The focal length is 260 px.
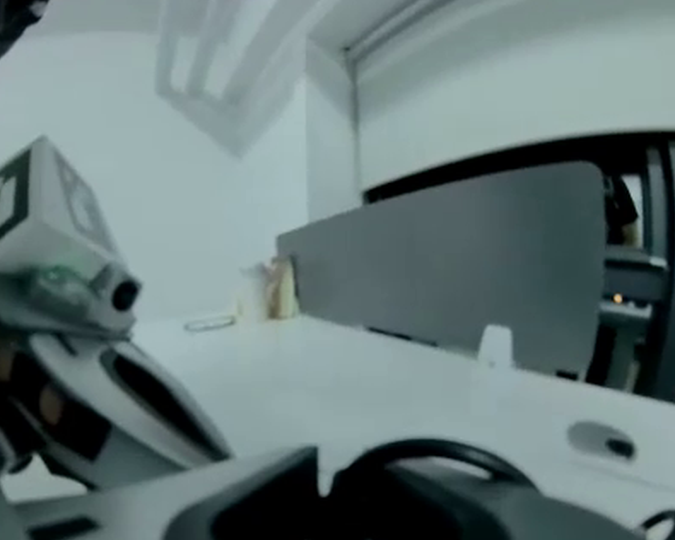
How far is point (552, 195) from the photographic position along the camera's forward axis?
0.247 m

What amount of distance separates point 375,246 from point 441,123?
47.4 centimetres

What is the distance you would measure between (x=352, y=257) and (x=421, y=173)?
0.414 meters

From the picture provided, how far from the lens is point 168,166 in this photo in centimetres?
127.2

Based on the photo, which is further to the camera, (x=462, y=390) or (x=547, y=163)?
(x=547, y=163)

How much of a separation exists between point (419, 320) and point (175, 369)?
1.319 feet

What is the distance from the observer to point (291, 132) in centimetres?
94.3

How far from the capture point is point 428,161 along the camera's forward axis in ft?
2.383

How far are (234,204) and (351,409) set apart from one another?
1.485 metres

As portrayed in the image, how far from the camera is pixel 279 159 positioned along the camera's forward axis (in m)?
1.030

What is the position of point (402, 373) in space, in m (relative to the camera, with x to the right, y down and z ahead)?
(0.085, 0.131, 0.308)

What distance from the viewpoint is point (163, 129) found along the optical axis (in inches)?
49.58

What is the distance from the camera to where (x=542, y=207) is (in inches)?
10.13

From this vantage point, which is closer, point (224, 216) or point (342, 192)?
point (342, 192)

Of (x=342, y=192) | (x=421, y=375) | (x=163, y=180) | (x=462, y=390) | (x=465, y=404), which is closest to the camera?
(x=465, y=404)

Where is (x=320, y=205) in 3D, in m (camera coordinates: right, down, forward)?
(-0.057, -0.217, 0.883)

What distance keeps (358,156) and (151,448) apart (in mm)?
1035

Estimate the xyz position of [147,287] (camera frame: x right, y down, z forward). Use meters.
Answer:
(-0.983, 0.053, 1.175)

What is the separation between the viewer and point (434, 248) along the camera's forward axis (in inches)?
15.07

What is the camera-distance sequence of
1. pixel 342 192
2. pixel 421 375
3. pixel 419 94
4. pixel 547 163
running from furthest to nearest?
pixel 342 192
pixel 419 94
pixel 547 163
pixel 421 375

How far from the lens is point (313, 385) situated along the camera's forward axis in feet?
0.932

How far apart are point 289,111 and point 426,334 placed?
96.9 cm

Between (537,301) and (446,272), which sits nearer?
(537,301)
